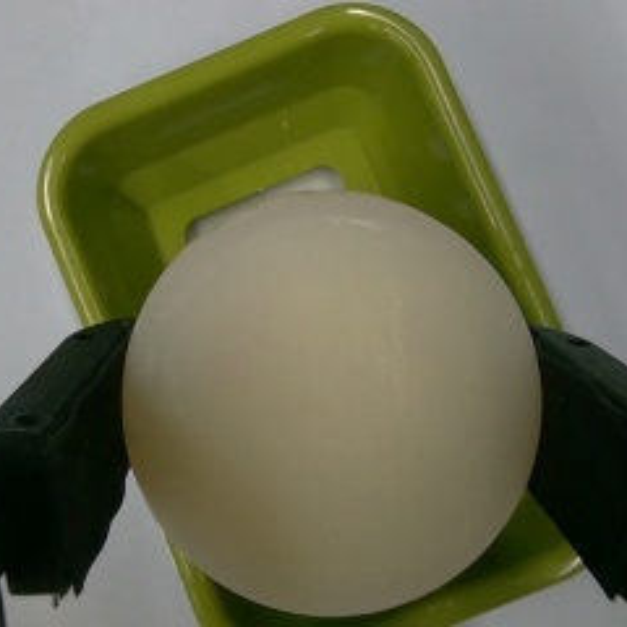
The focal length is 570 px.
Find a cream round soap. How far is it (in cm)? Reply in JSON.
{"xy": [333, 374], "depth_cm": 7.4}
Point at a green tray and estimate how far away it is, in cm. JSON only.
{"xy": [322, 97], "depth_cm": 13.7}
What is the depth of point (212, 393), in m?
0.076
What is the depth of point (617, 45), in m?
0.151
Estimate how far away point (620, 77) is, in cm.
15.0
